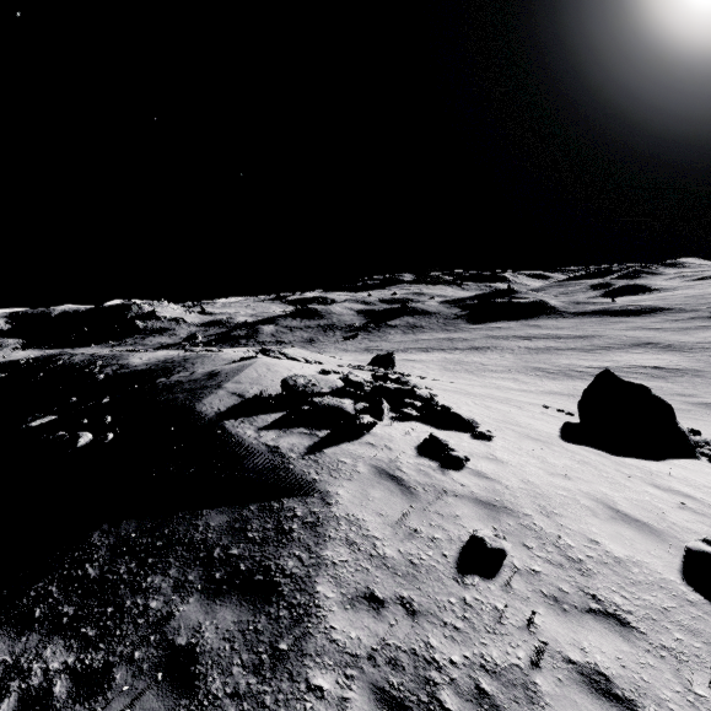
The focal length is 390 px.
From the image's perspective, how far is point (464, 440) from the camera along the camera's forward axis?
9659 millimetres

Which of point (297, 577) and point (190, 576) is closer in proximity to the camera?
point (297, 577)

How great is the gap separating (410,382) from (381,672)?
446 inches

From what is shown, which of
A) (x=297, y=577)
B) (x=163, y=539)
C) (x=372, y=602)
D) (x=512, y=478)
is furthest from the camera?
(x=512, y=478)

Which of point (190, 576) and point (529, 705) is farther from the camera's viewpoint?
point (190, 576)

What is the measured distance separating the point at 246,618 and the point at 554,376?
49.3 meters

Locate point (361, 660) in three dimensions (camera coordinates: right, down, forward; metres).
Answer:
(0.06, 2.97, 3.76)

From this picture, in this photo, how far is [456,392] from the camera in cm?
2132

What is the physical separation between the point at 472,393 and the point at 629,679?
18.7 meters

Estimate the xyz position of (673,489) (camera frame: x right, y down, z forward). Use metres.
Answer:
(7.17, 3.06, 8.76)

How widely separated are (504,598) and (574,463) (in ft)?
19.1

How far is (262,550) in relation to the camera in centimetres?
531

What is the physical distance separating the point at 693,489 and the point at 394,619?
29.2 feet

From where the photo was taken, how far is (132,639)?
4.27 metres

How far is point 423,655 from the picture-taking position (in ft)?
12.7

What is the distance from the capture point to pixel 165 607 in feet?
15.2

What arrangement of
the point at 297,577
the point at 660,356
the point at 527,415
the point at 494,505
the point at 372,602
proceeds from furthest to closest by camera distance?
the point at 660,356 > the point at 527,415 > the point at 494,505 > the point at 297,577 > the point at 372,602

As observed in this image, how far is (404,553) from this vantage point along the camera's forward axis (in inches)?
206

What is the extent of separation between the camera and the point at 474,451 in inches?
354

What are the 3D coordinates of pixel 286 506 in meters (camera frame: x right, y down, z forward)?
(-1.10, 2.43, 6.22)

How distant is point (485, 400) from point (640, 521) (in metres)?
11.5

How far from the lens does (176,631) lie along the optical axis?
4270 millimetres

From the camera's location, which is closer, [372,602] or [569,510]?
[372,602]
